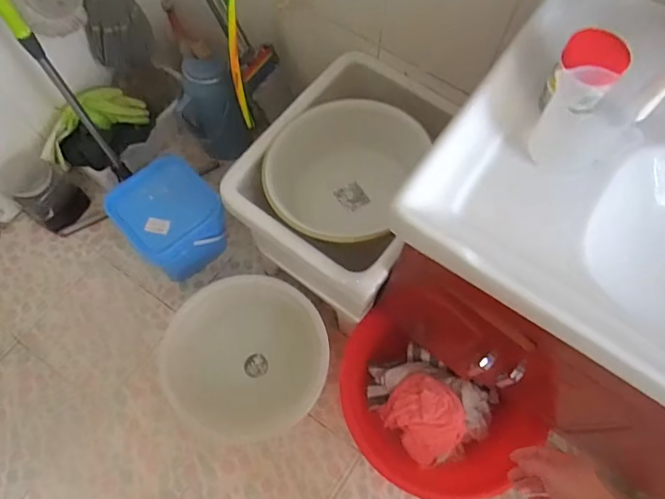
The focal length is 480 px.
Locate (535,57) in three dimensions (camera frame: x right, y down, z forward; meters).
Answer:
(0.291, -0.277, 0.685)

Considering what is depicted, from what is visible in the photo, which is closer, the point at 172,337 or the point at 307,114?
the point at 307,114

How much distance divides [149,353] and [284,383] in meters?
0.387

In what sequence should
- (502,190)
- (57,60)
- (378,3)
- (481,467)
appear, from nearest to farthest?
(502,190) < (378,3) < (481,467) < (57,60)

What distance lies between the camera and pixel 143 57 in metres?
1.348

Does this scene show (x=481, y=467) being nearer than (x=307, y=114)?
No

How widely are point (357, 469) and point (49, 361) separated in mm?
879

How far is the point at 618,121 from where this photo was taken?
2.053 ft

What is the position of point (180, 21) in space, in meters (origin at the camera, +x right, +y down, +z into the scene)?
(-0.486, -0.732, 1.527)

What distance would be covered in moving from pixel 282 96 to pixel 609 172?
3.035 ft

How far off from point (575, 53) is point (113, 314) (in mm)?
1255

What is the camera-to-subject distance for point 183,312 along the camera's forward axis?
1.208m

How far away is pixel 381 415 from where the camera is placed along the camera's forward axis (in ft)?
3.953

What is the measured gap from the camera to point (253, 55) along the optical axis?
1.200m

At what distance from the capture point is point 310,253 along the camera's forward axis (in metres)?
0.910

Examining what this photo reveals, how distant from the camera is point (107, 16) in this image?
123.2 centimetres

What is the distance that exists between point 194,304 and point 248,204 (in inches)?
15.06

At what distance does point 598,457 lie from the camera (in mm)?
1107

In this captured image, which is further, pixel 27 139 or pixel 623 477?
pixel 27 139

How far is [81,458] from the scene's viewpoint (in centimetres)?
120.8

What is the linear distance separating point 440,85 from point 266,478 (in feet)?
3.376

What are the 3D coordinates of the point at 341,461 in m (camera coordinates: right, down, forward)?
(0.023, 0.538, 1.211)

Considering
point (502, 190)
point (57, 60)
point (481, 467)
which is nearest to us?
point (502, 190)
